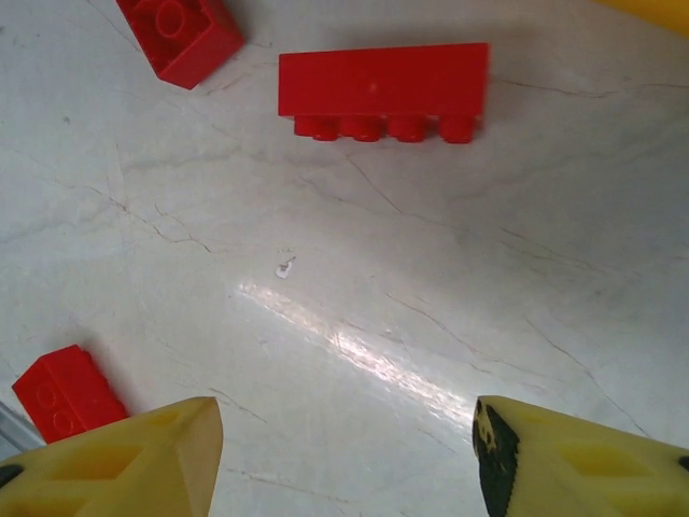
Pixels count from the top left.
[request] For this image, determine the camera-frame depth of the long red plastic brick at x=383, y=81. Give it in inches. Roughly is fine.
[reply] 5 inches
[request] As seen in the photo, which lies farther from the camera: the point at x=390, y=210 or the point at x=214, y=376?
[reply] the point at x=214, y=376
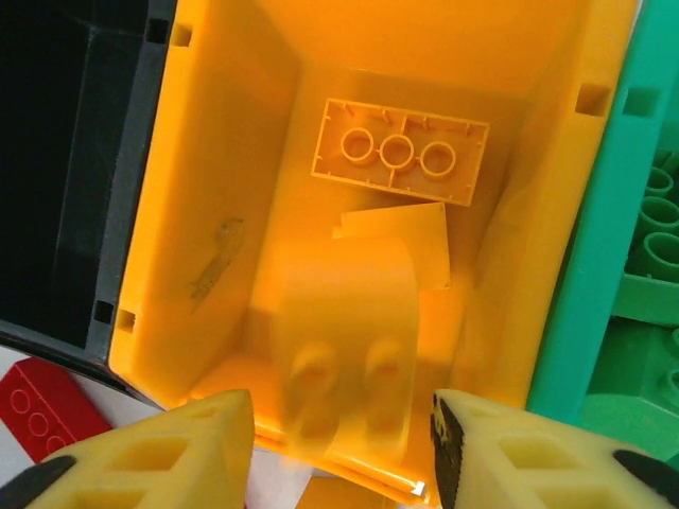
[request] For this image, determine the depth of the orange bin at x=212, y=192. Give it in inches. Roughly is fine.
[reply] 6 inches
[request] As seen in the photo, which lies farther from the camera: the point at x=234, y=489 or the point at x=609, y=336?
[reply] the point at x=609, y=336
